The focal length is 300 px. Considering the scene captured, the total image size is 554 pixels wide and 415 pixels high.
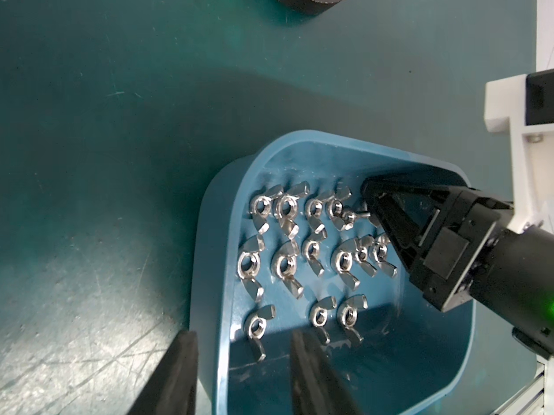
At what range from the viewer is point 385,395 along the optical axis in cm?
23.0

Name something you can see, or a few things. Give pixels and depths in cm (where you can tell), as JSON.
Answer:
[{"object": "wing nut", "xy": [349, 215], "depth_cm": 25.9}, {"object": "storage box", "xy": [210, 246]}]

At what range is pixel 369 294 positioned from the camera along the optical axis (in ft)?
0.942

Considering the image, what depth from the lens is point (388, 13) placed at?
11.44 inches

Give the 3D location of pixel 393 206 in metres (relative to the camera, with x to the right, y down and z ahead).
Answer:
(0.089, -0.002, 0.243)

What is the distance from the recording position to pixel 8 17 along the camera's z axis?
118 millimetres

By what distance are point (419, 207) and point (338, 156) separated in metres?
0.099

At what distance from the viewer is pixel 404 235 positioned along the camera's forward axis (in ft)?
0.759

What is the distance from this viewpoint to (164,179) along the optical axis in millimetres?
168

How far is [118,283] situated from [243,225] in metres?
0.082

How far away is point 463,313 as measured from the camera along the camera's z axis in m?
0.282

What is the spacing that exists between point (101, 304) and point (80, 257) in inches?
1.04

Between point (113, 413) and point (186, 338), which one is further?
point (113, 413)

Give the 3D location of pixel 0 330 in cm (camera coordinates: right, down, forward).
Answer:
(-12.7, 5.3, 12.7)

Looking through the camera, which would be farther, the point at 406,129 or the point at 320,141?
the point at 406,129

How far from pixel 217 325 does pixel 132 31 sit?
5.93 inches

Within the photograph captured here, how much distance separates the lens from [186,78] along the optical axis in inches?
6.74

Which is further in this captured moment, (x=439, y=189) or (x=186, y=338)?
(x=439, y=189)
